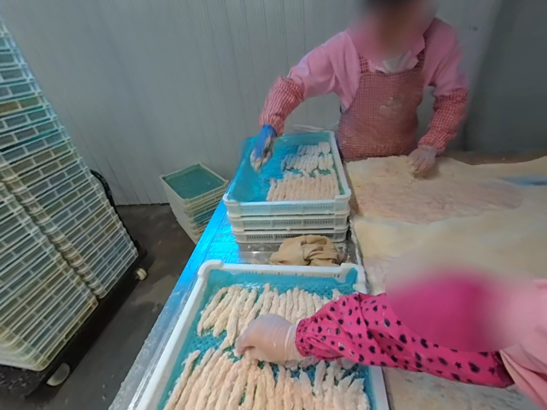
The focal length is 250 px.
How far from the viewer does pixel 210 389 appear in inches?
17.60

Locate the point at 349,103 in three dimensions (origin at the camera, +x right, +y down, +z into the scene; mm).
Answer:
(323, -431, 1081)

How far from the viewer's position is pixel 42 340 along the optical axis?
1266 mm

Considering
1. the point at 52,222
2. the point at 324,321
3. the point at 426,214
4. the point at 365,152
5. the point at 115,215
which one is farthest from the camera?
the point at 115,215

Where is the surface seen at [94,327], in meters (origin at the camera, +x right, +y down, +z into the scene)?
(-1.115, 0.765, 1.586)

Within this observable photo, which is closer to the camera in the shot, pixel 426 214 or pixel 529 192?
pixel 426 214

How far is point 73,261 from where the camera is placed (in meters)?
1.423

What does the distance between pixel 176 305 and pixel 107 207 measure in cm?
129.0

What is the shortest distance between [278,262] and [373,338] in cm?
41.3

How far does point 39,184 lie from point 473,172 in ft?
6.522

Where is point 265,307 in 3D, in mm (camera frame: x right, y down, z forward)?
(-17, 232, 575)

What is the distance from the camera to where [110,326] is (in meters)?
1.672

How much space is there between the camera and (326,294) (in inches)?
23.59

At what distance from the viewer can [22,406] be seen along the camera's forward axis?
4.280 feet

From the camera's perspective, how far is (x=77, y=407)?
1.306 m

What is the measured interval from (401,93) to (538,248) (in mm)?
661

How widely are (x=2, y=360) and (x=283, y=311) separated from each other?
5.583ft

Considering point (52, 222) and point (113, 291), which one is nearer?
point (52, 222)

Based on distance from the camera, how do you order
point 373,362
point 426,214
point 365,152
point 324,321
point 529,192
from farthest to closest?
point 365,152 → point 529,192 → point 426,214 → point 324,321 → point 373,362

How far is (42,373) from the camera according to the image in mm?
1299

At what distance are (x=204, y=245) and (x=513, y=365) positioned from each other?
833 millimetres

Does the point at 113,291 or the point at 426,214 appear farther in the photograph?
the point at 113,291

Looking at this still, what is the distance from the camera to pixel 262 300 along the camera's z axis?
0.595 metres
